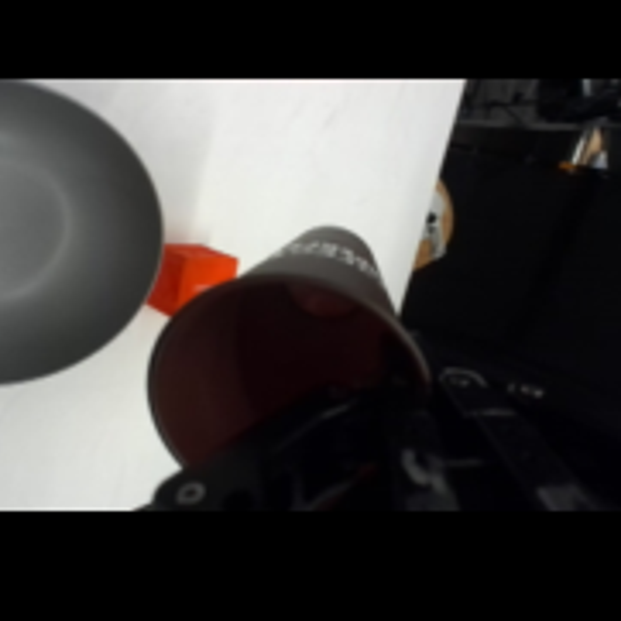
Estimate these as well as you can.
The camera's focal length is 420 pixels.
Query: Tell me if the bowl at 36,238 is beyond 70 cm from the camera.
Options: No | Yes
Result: No
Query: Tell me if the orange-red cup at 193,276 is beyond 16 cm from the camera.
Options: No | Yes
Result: Yes
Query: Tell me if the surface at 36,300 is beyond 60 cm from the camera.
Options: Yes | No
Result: No
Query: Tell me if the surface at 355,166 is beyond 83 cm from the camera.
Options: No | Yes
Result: No
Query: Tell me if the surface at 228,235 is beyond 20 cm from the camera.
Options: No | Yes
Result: Yes
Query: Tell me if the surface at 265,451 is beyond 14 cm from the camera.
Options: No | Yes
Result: No
